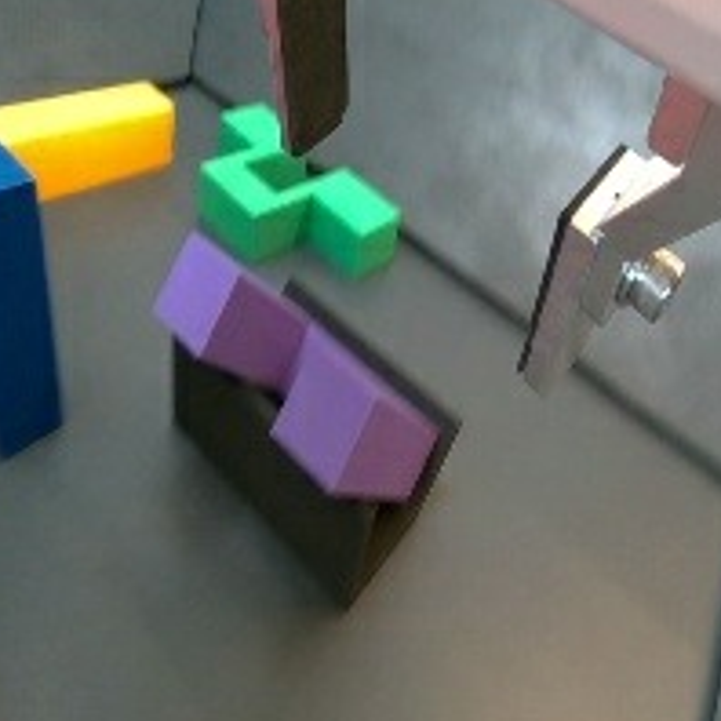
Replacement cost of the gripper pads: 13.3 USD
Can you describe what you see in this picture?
A purple blocky piece rests in a black V-shaped holder on a grey surface, with green, yellow and blue blocks behind and beside it and two gripper fingers reaching in from above.

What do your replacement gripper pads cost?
13.3 USD

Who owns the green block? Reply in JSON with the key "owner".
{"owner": "can't tell from the photo"}

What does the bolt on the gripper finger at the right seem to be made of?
Shiny metal

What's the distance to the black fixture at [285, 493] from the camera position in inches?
10.0 inches, roughly.

